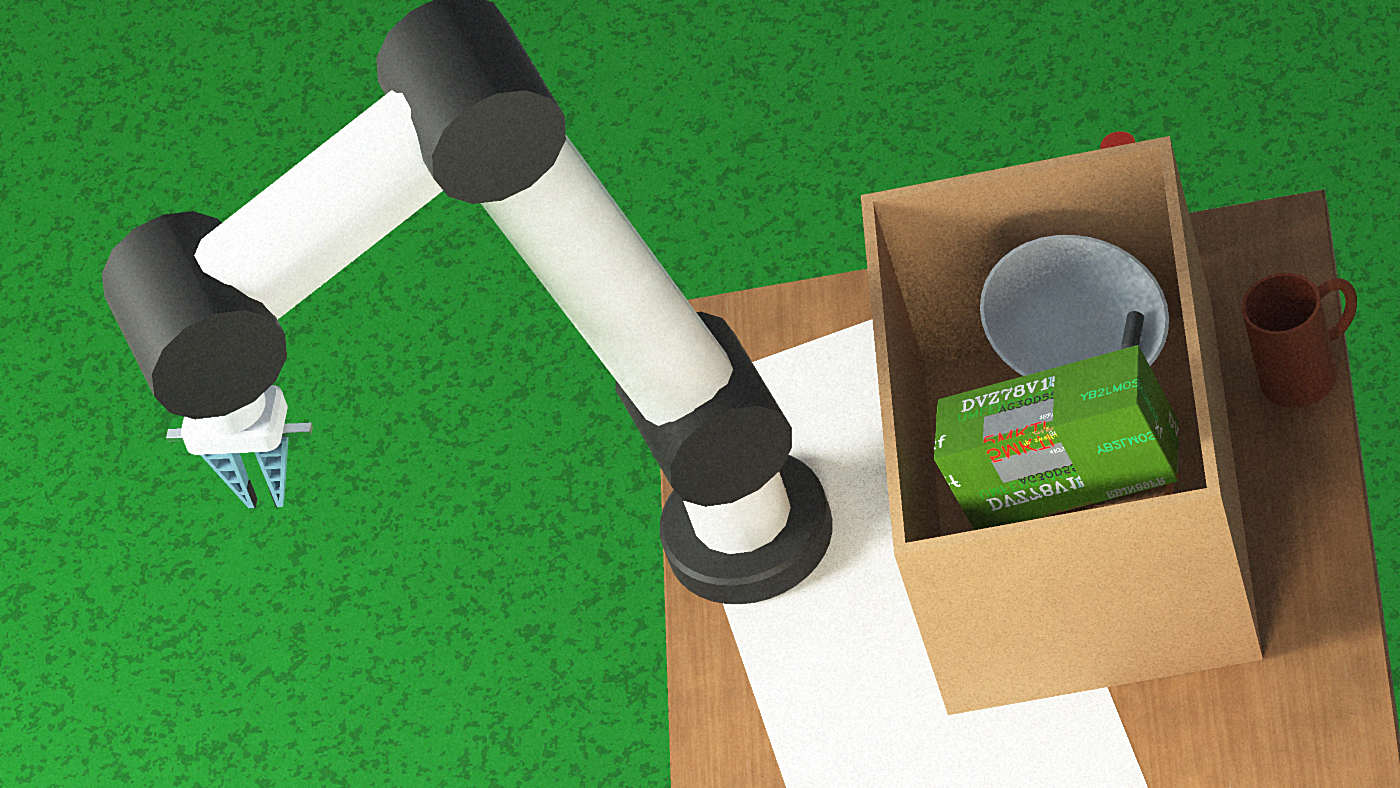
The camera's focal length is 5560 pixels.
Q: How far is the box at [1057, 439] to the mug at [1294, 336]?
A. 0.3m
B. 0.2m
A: A. 0.3m
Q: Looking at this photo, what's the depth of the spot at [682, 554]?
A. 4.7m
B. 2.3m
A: A. 4.7m
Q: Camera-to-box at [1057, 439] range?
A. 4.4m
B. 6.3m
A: A. 4.4m
